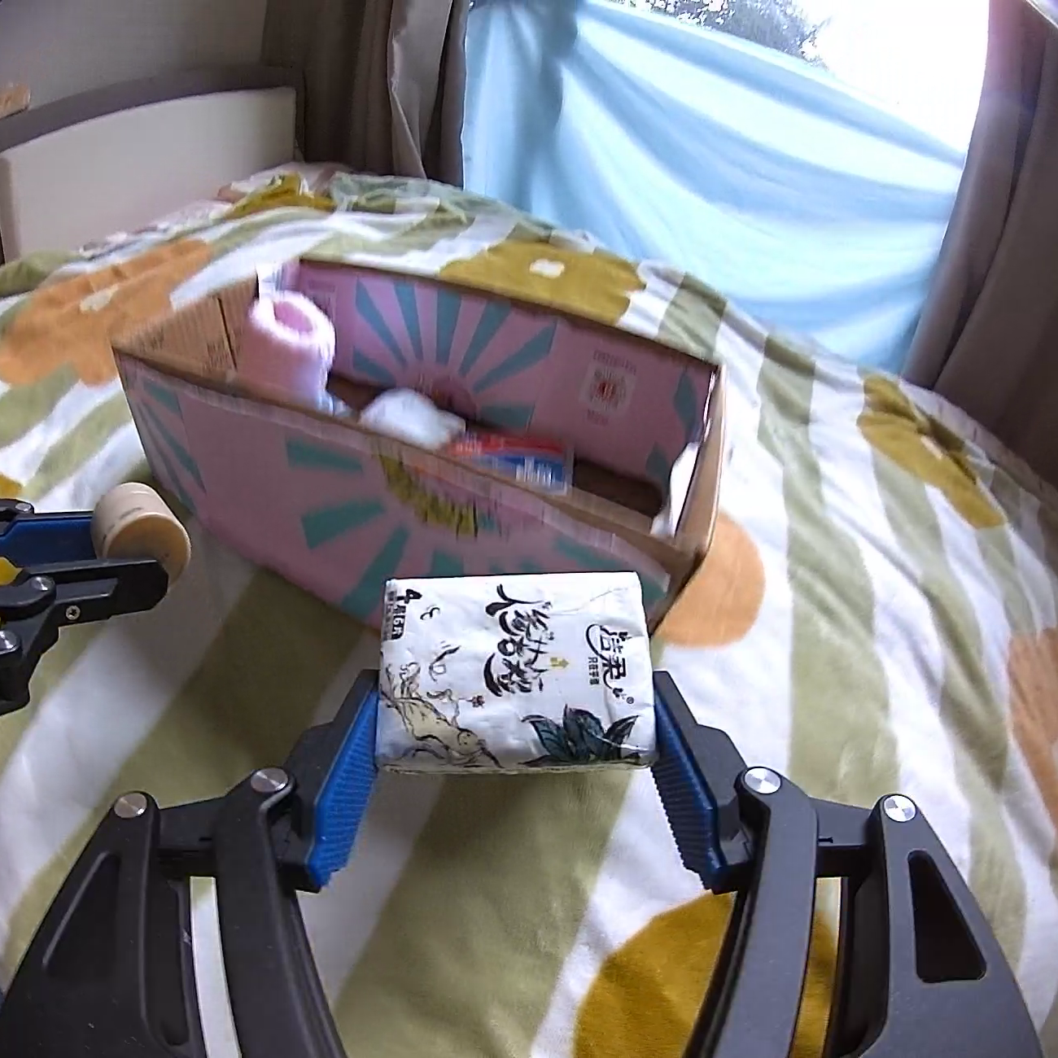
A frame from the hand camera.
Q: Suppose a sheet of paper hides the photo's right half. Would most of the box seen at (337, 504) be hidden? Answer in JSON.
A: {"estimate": "no"}
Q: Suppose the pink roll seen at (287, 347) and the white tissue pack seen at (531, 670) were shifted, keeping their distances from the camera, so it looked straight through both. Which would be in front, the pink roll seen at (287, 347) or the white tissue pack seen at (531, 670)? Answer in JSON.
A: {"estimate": "the white tissue pack"}
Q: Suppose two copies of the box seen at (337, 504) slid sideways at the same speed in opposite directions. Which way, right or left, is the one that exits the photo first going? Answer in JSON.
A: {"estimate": "left"}
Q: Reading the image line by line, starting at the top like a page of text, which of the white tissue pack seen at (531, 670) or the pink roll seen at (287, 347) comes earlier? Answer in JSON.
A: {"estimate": "the pink roll"}
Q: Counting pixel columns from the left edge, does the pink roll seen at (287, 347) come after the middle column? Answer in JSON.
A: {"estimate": "no"}
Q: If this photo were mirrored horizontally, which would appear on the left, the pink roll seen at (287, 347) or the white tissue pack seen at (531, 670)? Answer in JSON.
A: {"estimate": "the white tissue pack"}
